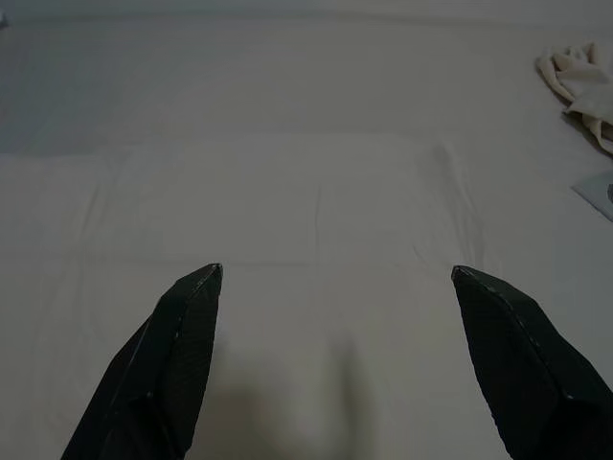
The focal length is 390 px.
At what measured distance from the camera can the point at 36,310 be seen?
0.847 feet

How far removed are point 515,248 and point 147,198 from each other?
380 millimetres

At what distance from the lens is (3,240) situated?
29.2cm

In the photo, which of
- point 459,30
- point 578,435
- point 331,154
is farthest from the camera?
point 459,30

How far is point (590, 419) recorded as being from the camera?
64 millimetres

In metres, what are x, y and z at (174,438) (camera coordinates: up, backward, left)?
(-0.039, -0.072, 0.024)

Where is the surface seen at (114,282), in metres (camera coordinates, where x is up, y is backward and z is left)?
(-0.040, -0.273, 0.136)

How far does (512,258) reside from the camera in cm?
41.7

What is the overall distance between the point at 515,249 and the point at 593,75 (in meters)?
0.389

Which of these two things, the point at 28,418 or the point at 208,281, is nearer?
the point at 208,281

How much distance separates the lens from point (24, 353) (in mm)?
242

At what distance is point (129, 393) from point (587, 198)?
0.574 meters

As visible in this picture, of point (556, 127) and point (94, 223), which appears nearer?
point (94, 223)

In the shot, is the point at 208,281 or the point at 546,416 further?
the point at 208,281

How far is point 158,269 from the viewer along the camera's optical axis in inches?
11.11

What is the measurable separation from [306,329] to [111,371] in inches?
7.91

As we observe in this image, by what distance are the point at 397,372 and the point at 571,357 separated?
0.195 metres

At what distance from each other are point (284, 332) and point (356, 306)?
5.4cm

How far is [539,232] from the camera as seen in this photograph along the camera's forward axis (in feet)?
1.465

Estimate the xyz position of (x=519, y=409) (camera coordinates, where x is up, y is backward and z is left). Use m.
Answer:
(-0.036, -0.076, -0.042)

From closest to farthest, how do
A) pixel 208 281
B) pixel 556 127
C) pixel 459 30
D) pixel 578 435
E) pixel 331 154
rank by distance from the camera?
pixel 578 435 < pixel 208 281 < pixel 331 154 < pixel 556 127 < pixel 459 30

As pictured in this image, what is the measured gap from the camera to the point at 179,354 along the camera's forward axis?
0.250ft

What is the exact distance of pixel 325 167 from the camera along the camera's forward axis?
36.4cm
